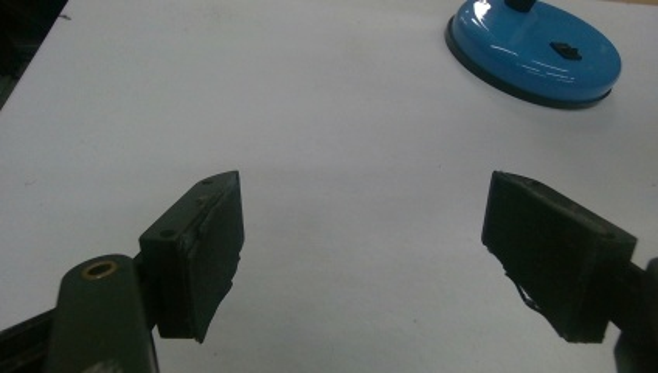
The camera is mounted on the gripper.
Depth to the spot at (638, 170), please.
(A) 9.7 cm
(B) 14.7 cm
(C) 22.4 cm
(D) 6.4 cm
(C)
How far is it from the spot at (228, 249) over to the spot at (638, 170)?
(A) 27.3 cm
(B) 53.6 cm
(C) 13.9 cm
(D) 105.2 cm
(A)
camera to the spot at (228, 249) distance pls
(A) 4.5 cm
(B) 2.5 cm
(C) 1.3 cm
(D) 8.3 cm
(D)
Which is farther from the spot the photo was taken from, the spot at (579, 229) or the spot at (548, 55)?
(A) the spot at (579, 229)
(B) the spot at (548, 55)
(B)
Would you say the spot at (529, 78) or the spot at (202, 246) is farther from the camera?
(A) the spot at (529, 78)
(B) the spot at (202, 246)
(A)
